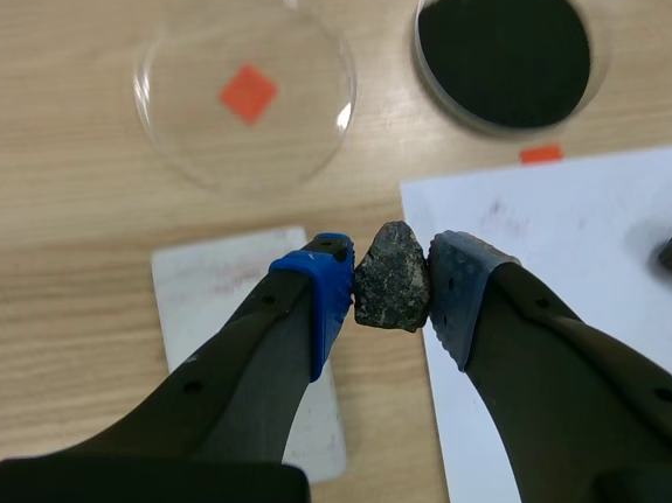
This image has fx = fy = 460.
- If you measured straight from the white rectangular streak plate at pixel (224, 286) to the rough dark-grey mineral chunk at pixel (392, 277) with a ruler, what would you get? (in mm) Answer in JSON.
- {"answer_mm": 77}
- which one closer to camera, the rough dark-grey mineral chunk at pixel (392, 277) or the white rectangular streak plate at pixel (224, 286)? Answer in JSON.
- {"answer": "rough dark-grey mineral chunk"}
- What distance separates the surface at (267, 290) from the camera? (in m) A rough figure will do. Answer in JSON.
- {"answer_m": 0.11}
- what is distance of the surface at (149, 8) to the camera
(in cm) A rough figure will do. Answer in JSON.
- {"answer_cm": 19}
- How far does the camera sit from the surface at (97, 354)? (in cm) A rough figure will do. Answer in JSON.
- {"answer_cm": 18}
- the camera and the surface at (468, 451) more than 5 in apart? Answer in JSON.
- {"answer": true}
